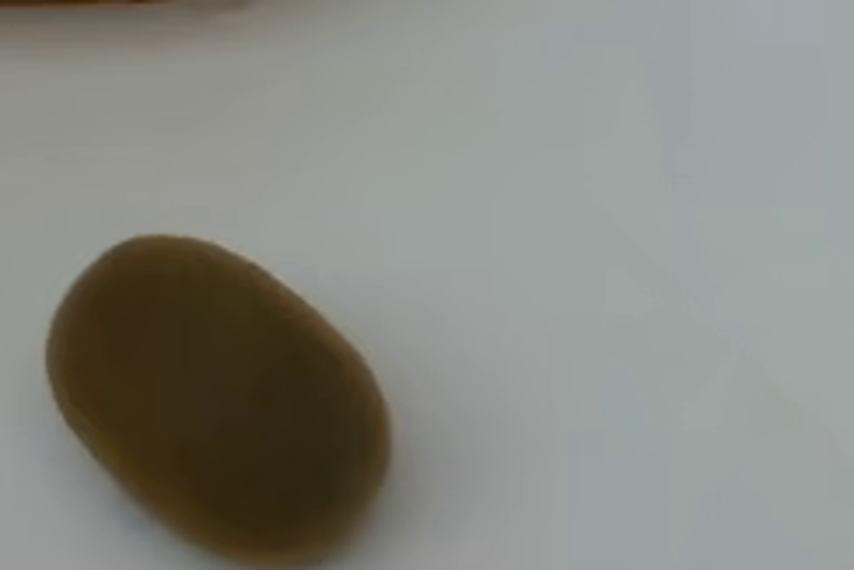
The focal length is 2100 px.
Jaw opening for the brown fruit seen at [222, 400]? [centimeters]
The brown fruit seen at [222, 400]: about 5.4 cm.
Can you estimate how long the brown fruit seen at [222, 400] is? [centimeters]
Probably 8.2 cm.
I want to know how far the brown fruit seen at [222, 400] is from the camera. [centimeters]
Maybe 42.5 cm.
